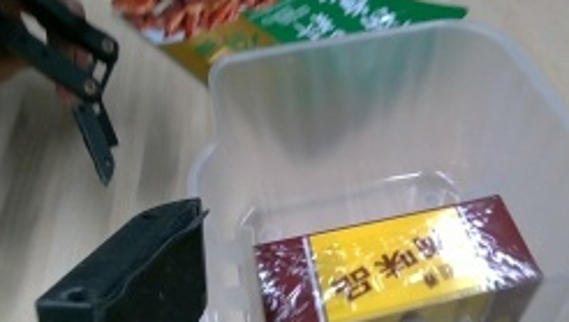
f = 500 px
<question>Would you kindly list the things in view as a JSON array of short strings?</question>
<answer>["translucent plastic container", "yellow-and-maroon wrapped box", "green packet with a food picture", "black gripper parts", "light-coloured surface"]</answer>
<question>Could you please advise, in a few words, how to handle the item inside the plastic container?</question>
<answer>Grip its sides gently, lift straight up.</answer>
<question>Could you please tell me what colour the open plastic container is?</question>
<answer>The open plastic container is a translucent, whitish clear colour.</answer>
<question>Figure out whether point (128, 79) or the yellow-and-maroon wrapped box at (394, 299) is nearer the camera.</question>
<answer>yellow-and-maroon wrapped box at (394, 299)</answer>
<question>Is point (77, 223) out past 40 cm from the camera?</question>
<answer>nope</answer>
